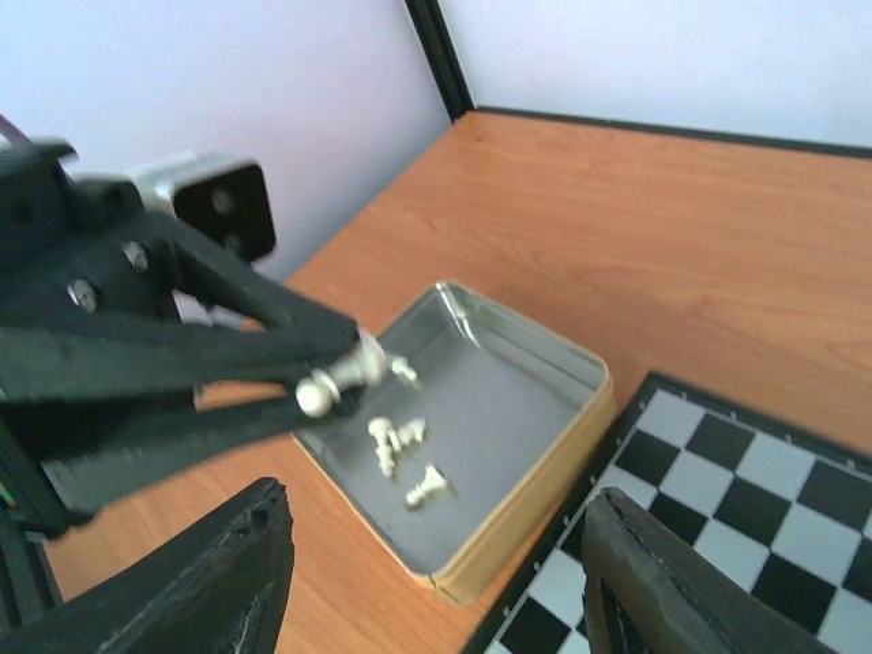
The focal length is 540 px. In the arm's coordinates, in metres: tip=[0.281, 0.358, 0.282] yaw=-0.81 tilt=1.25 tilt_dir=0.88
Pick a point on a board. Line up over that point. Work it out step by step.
Board: pixel (767, 497)
Going straight down, the gripper lands: below the image
Offset right in the image ≈ 0.107 m
Offset up in the image ≈ 0.094 m
Image right, in the arm's axes = (cos(yaw), sin(yaw)) = (cos(-0.81), sin(-0.81)) = (0.689, -0.724)
Image up, in the arm's axes = (-sin(yaw), cos(yaw)) = (0.724, 0.689)
Move = offset right × image right + offset up × image up = 0.107 × (0.689, -0.724) + 0.094 × (0.724, 0.689) = (0.142, -0.013) m
Target = tip + move = (0.281, 0.358) + (0.142, -0.013) = (0.423, 0.345) m
Length of the move = √(0.142² + (-0.013)²) = 0.143 m
Already lined up (within 0.02 m)? 0.143 ≥ 0.02, so no
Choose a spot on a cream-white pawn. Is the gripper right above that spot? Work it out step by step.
Cream-white pawn: pixel (433, 483)
Going straight down, the gripper lands: below the image
Offset right in the image ≈ -0.101 m
Offset up in the image ≈ 0.143 m
Image right, in the arm's axes = (cos(yaw), sin(yaw)) = (cos(-0.81), sin(-0.81)) = (0.689, -0.724)
Image up, in the arm's axes = (-sin(yaw), cos(yaw)) = (0.724, 0.689)
Move = offset right × image right + offset up × image up = -0.101 × (0.689, -0.724) + 0.143 × (0.724, 0.689) = (0.034, 0.172) m
Target = tip + move = (0.281, 0.358) + (0.034, 0.172) = (0.315, 0.530) m
Length of the move = √(0.034² + 0.172²) = 0.175 m
Lined up (within 0.02 m)? 0.175 ≥ 0.02, so no
